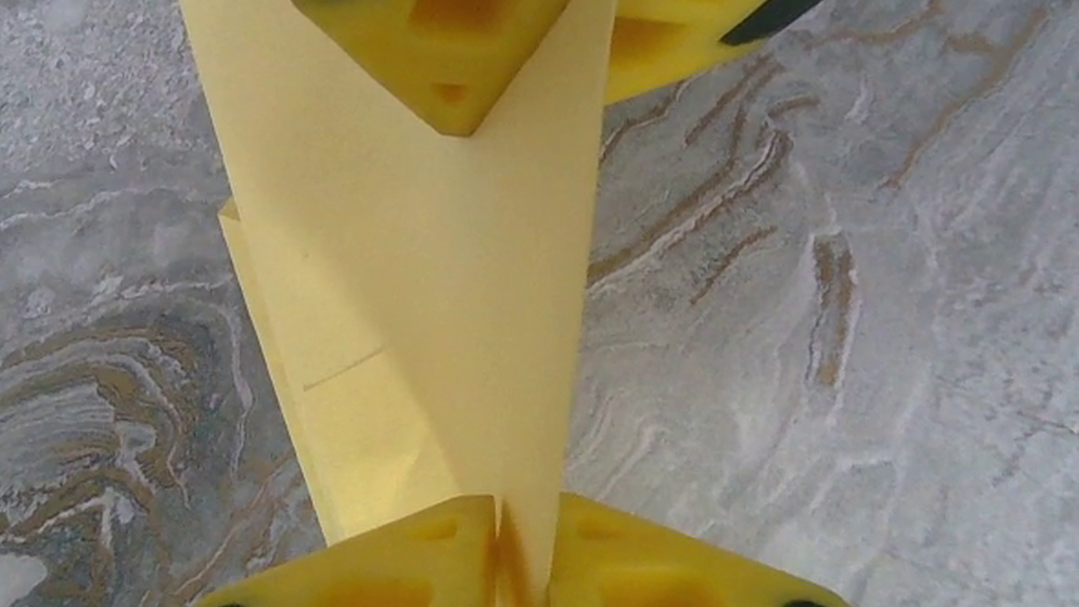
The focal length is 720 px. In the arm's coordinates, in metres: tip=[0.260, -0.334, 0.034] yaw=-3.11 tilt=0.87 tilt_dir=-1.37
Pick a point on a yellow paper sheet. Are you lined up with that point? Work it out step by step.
Yellow paper sheet: pixel (414, 255)
Where the gripper would land if it went straight down: (533, 539)
Gap right in the image: about -0.018 m
Gap up in the image: about 0.044 m
Image right, in the arm's axes = (cos(yaw), sin(yaw)) = (cos(-3.11), sin(-3.11)) = (-1.000, -0.032)
Image up, in the arm's axes = (-sin(yaw), cos(yaw)) = (0.032, -1.000)
Move = gap right * image right + gap up * image up = -0.018 * (-1.000, -0.032) + 0.044 * (0.032, -1.000) = (0.019, -0.043) m
New position = tip + move = (0.260, -0.334) + (0.019, -0.043) = (0.279, -0.377) m
Distance to move = sqrt(0.019^2 + (-0.043)^2) = 0.047 m
Lined up (within 0.02 m)? 0.047 >= 0.02, so no
